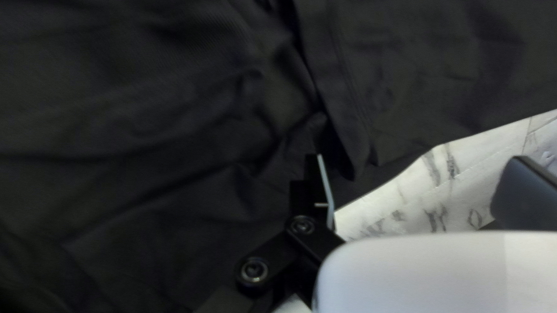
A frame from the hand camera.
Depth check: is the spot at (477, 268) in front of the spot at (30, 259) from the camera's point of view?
yes
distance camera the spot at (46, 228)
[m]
The depth is 0.194 m.
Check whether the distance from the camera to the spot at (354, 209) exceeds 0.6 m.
no
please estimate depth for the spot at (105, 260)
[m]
That's 0.223 m.
